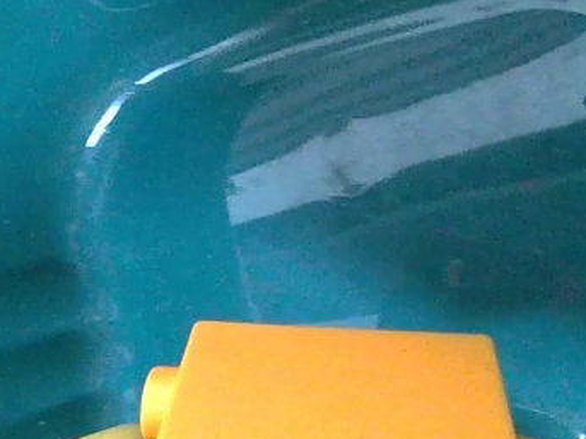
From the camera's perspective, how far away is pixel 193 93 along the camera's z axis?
0.134 m

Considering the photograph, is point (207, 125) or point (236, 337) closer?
point (236, 337)

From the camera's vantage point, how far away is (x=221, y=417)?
0.068 m

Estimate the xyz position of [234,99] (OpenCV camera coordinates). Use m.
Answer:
(-0.012, -0.024, 0.134)

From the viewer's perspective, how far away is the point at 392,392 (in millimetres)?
70

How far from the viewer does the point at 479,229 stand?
11.8cm

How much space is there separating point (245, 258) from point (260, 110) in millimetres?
31

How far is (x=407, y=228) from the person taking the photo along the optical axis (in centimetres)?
12.4

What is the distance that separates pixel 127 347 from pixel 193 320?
0.054ft

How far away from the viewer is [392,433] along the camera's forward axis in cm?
6.6

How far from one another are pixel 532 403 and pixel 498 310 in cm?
1.7

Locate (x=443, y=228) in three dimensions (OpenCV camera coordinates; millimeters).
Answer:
(27, 2, 121)

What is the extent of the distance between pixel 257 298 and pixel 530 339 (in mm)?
55

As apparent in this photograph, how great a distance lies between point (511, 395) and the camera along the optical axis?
119mm

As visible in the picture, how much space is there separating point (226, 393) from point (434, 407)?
22 millimetres

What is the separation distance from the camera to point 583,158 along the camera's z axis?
107 mm

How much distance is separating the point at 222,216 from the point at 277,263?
0.016 metres

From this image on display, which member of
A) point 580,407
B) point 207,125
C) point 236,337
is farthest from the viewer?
point 207,125

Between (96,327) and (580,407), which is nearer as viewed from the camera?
(580,407)

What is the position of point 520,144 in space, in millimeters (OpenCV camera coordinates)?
(38, -13, 112)

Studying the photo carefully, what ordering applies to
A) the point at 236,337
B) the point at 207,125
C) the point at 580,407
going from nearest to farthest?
the point at 236,337, the point at 580,407, the point at 207,125

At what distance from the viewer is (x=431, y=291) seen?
0.124 metres
